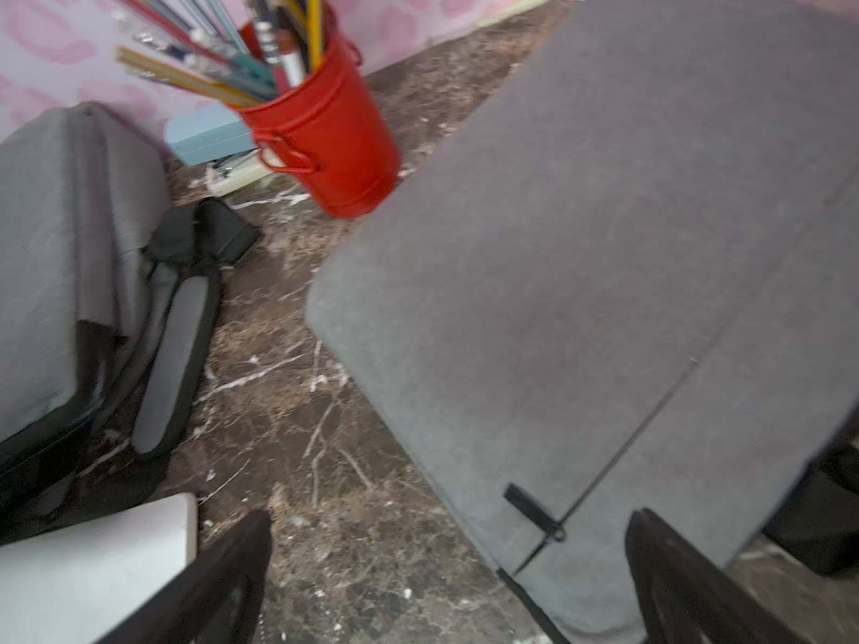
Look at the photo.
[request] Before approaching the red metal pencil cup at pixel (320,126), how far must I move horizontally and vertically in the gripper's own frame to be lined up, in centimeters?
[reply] Left 9.4 cm, up 9.0 cm
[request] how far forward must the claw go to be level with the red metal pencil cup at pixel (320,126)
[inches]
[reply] 9.0 in
